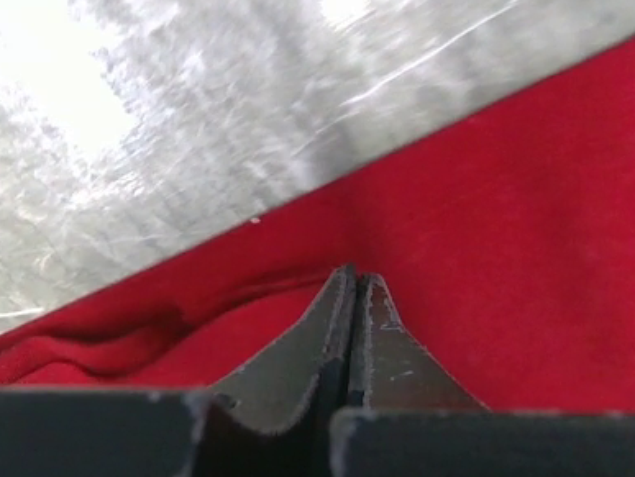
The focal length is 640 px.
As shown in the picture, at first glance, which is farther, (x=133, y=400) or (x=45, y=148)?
(x=45, y=148)

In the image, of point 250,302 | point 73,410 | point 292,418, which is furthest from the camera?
point 250,302

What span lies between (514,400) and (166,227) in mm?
123

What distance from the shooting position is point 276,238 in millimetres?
185

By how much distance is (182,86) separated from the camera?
17.0 centimetres

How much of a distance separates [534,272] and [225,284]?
93 mm

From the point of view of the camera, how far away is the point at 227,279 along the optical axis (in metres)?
0.188

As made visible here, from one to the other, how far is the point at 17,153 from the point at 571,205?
0.509 ft

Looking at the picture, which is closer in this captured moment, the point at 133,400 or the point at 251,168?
the point at 133,400

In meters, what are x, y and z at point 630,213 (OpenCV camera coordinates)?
(0.097, -0.007, 0.189)

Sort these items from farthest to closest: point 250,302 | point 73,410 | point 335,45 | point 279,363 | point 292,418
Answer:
1. point 250,302
2. point 335,45
3. point 279,363
4. point 292,418
5. point 73,410

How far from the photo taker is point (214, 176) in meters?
0.179

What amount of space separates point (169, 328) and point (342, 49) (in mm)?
93

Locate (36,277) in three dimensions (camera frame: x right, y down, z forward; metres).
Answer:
(-0.077, 0.011, 0.186)

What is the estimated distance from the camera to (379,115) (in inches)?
6.92

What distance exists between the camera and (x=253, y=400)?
0.254 feet

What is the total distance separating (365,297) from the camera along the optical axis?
4.94 inches

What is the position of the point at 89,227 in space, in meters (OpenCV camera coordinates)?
(-0.061, -0.003, 0.181)

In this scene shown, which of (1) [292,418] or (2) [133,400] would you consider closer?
(2) [133,400]

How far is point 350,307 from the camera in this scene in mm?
119

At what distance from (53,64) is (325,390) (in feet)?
0.407

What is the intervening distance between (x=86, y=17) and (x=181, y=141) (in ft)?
0.124

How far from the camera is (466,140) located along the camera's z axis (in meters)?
0.179
